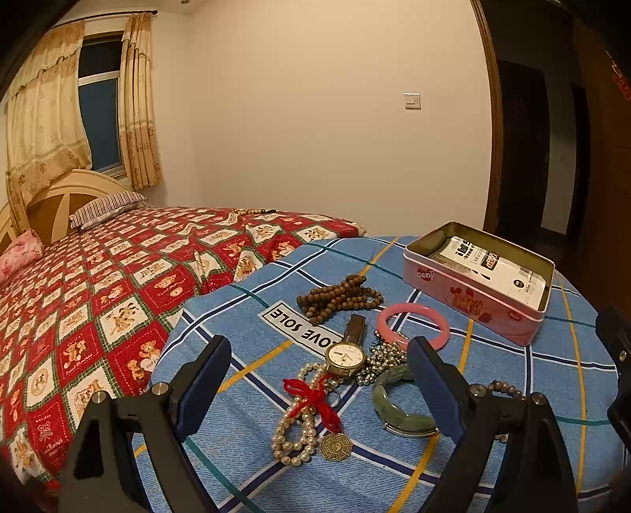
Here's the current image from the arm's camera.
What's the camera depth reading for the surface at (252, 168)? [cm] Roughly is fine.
165
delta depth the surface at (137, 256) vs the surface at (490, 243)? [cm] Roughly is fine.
17
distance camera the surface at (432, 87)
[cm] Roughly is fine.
88
